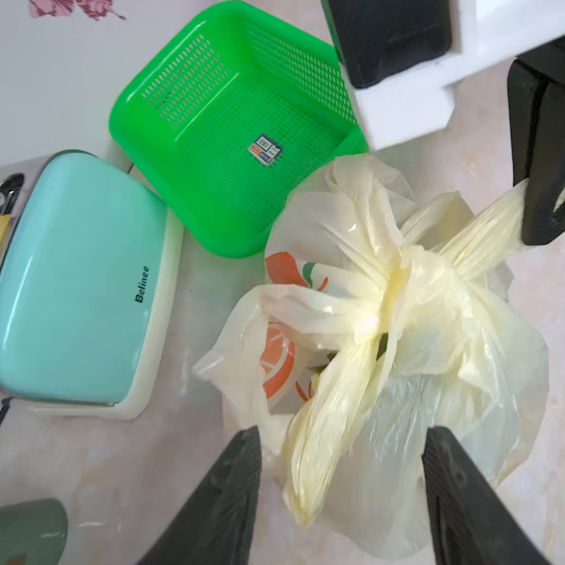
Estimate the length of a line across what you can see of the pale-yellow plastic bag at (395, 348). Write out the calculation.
True size ≈ 15.4 cm
Opposite edges: (298, 522), (471, 213)
Apparent size = √((471 − 298)² + (522 − 213)²) = 354 px
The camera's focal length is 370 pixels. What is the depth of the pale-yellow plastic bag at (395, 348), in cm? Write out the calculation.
Distance = focal length × true size ÷ apparent size = 370 × 15.4 ÷ 354 = 16.1 cm
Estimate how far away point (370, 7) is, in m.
0.09
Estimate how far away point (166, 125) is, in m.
0.59
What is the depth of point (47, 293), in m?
0.34
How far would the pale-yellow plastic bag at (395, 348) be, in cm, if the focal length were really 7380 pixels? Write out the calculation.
Distance = focal length × true size ÷ apparent size = 7380 × 15.4 ÷ 354 = 321.1 cm
